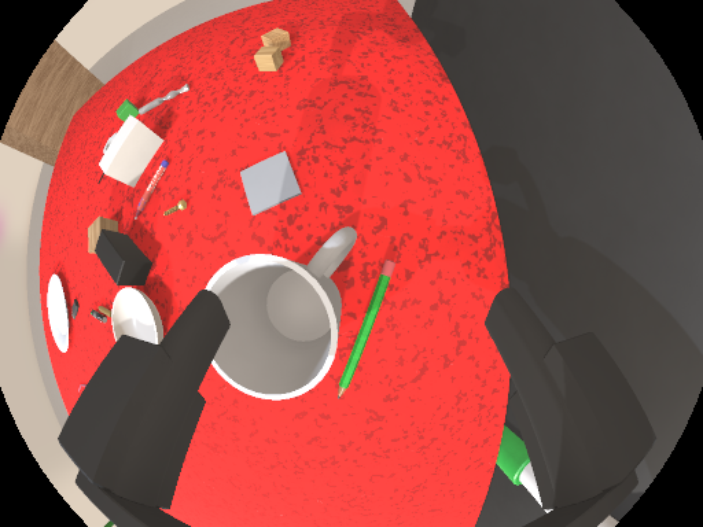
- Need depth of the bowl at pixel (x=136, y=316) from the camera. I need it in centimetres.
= 19.7
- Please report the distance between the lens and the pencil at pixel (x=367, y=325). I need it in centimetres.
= 19.9
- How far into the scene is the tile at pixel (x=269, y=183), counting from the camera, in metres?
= 0.210
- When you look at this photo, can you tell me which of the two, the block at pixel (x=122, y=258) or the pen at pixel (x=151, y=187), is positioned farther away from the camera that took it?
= pen
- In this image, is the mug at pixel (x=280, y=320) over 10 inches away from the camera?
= nope
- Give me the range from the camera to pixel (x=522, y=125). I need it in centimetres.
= 19.9
